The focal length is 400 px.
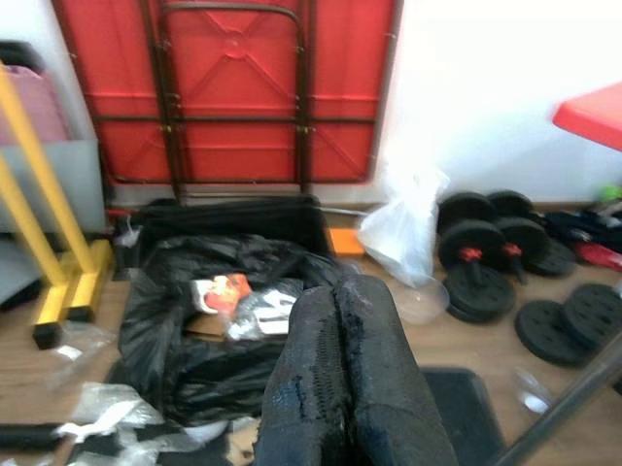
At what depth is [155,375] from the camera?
756mm

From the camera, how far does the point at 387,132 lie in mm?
1282

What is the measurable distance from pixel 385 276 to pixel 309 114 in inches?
21.37

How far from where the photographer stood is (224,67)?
105.5 centimetres

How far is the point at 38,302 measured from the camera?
1.12 meters

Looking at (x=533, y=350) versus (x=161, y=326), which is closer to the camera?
(x=161, y=326)

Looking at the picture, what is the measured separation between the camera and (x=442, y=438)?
0.215ft

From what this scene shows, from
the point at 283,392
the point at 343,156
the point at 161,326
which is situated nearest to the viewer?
the point at 283,392

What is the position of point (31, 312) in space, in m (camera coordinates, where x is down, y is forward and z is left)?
(0.222, 1.092, 0.786)

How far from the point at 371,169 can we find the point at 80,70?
2.842 feet

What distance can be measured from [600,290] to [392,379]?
139.5 cm

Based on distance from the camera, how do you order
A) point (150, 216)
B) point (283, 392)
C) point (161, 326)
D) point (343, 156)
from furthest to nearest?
point (343, 156) > point (150, 216) > point (161, 326) > point (283, 392)

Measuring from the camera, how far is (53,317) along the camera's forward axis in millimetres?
1020

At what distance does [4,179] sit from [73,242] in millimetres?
234

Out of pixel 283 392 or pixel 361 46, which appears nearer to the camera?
pixel 283 392

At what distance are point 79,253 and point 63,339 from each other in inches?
9.20

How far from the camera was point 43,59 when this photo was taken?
106.1cm

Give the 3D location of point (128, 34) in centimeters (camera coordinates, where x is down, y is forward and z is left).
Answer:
(-49.8, 99.1, 46.9)

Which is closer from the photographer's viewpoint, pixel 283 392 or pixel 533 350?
pixel 283 392

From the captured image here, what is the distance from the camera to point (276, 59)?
105.3 centimetres

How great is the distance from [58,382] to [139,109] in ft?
2.40

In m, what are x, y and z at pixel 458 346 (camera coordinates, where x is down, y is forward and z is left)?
(0.307, 1.065, -0.385)

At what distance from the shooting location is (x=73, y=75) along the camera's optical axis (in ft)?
3.39
